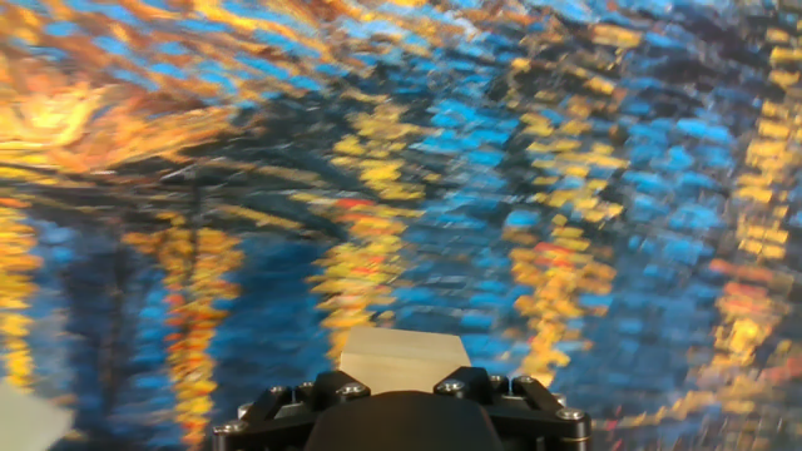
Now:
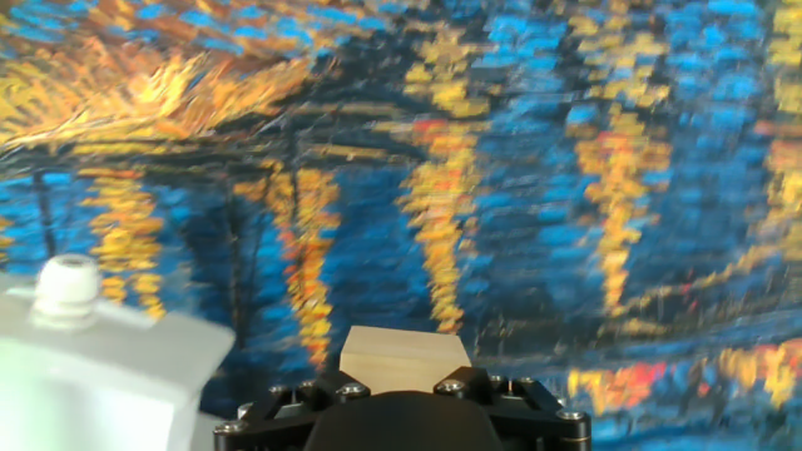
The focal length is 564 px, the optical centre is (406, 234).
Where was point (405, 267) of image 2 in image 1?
[306, 353]
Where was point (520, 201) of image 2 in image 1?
[443, 300]
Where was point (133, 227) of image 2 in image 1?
[7, 261]
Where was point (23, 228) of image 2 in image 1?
out of view
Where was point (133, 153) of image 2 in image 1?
[19, 180]
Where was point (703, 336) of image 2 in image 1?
out of view
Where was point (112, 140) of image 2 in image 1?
out of view
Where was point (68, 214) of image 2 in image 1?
out of view
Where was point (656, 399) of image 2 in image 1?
out of view
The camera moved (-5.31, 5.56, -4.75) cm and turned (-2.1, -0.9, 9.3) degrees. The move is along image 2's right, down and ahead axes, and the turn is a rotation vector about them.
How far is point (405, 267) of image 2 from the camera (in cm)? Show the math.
Same point in image 1: (306, 353)
Lens distortion: small
Without the rotation = (306, 353) rotated by (2.1, 0.9, -9.3) degrees = (334, 345)
Disparity in y = 345 - 267 = 78 px
Pixels from centre = 345 - 234 = 111 px
Depth = (focal length * move down - pixels from centre * move ahead) / disparity = (564 * 5.56 - 111 * (-4.75)) / 78 = (3135.84 - (-527.25)) / 78 = 3663.09 / 78 = 47.0 cm
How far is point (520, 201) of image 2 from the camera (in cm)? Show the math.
Same point in image 1: (443, 300)
Lens distortion: small
Without the rotation = (443, 300) rotated by (2.1, 0.9, -9.3) degrees = (460, 272)
Disparity in y = 272 - 201 = 71 px
Pixels from centre = 272 - 234 = 38 px
Depth = (focal length * move down - pixels from centre * move ahead) / disparity = (564 * 5.56 - 38 * (-4.75)) / 71 = (3135.84 - (-180.5)) / 71 = 3316.34 / 71 = 46.7 cm
